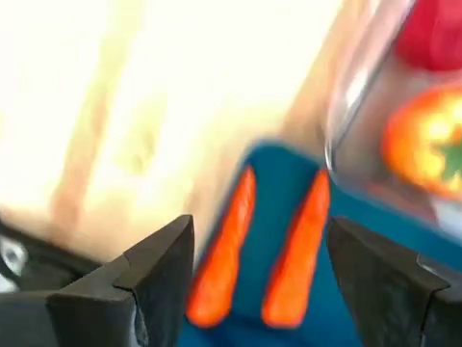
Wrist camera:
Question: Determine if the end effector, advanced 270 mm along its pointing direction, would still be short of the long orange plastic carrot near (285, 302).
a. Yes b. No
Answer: b.

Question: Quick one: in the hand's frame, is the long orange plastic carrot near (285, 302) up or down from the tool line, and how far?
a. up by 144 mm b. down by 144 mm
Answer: b.

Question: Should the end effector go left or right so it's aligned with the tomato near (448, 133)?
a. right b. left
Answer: a.

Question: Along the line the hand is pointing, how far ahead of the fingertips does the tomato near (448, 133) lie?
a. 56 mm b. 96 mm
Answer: b.

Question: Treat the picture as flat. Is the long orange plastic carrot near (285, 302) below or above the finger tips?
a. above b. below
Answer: b.

